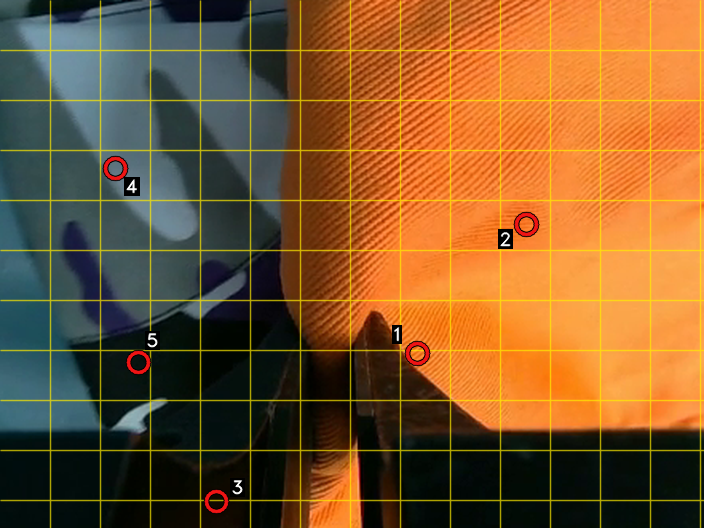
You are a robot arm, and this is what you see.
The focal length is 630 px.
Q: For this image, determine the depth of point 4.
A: 16.9 cm
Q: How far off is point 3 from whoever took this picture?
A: 5.3 cm
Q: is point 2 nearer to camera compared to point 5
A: yes
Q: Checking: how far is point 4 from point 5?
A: 6.2 cm
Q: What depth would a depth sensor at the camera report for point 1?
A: 17.1 cm
